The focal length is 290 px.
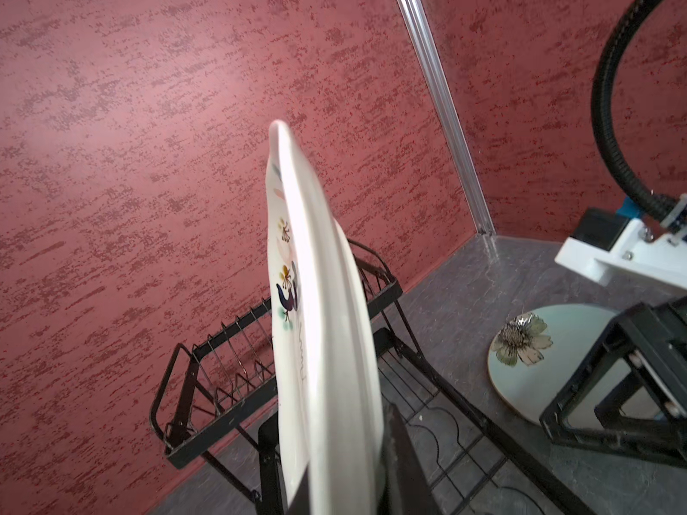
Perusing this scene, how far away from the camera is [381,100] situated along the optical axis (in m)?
0.672

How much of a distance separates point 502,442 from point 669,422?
0.765 feet

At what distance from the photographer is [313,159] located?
631 mm

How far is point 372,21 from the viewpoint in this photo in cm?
63.9

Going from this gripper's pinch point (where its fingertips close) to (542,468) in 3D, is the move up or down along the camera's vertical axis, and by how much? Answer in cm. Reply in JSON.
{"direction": "down", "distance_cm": 16.6}

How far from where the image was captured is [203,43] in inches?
20.73

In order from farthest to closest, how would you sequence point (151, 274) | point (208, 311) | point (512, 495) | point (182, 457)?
point (208, 311) > point (151, 274) > point (182, 457) > point (512, 495)

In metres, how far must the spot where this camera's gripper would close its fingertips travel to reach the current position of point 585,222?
0.215

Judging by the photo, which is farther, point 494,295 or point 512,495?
point 494,295

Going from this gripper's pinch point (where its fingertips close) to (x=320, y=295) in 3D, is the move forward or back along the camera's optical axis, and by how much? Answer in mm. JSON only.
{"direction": "back", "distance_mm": 26}

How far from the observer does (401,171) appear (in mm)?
720

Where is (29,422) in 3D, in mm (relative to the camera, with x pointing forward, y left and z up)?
(529, 531, -261)

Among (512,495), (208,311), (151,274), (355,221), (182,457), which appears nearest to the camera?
(512,495)

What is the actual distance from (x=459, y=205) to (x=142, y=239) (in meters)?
0.745

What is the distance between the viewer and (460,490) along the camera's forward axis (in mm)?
325

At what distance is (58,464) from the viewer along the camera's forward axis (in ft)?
1.820

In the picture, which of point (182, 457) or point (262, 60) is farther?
point (262, 60)

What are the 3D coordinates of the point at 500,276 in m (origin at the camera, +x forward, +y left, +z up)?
(0.611, -0.344, -0.038)

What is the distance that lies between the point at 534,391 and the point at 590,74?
485 millimetres

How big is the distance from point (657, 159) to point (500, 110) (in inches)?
11.45

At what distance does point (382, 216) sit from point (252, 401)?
526 mm

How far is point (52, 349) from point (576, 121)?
3.268 feet

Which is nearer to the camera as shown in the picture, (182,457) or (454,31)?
(182,457)

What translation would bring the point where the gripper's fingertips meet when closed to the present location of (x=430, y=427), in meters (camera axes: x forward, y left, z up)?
(0.312, -0.119, -0.175)

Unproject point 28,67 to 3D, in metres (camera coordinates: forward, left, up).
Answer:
(0.454, 0.459, 0.261)

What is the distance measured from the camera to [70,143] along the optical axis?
0.484m

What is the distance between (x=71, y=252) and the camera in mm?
509
